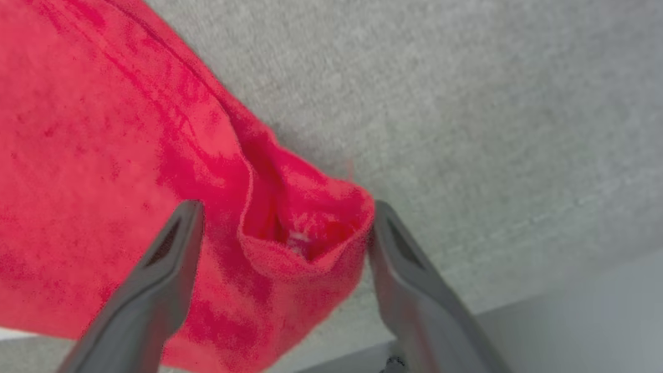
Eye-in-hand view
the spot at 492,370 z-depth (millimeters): 67
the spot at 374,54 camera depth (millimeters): 120
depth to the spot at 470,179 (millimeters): 122
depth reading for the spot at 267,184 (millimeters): 120
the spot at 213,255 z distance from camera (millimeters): 121
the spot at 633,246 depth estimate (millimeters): 123
